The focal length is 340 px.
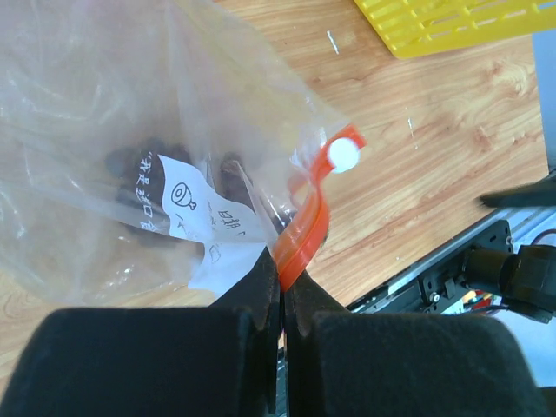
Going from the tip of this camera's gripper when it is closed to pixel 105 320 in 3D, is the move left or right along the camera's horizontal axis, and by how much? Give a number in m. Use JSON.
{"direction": "left", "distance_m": 0.017}

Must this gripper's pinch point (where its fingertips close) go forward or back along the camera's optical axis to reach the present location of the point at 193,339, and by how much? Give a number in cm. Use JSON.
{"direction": "back", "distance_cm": 11.7}

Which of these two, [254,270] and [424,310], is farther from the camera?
[424,310]

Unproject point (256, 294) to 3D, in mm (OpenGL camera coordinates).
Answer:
(-7, -22, -91)

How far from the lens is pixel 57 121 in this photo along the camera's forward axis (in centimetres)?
26.6

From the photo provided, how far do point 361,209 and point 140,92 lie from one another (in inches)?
10.53

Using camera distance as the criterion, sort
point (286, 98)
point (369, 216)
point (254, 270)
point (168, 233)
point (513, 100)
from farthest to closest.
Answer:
point (513, 100) > point (369, 216) > point (286, 98) > point (168, 233) > point (254, 270)

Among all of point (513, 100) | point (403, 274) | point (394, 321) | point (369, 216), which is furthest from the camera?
point (513, 100)

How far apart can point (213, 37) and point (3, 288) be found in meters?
0.275

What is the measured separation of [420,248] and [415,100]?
195mm

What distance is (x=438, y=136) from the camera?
455mm

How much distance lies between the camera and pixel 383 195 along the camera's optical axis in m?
0.422

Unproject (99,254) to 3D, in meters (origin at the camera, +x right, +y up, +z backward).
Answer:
(-0.158, -0.037, -0.289)

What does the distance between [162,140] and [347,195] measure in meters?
0.210

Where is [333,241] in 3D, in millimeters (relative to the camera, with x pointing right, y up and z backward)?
(58, -35, -395)

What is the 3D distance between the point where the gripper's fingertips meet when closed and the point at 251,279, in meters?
0.048

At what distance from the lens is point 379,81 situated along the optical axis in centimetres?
40.2

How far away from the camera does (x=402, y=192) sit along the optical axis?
17.15 inches

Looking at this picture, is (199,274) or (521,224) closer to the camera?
(199,274)

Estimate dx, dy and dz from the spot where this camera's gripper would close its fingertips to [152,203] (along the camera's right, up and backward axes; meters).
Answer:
(-0.119, 0.026, -0.160)

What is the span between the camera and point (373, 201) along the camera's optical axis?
0.415m

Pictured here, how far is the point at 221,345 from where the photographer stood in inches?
1.28

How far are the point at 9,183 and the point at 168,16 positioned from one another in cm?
18.9

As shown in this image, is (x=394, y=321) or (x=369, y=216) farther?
(x=369, y=216)

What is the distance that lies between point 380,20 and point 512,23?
0.430ft

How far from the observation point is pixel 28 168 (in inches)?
10.26

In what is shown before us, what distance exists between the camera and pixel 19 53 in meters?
0.251
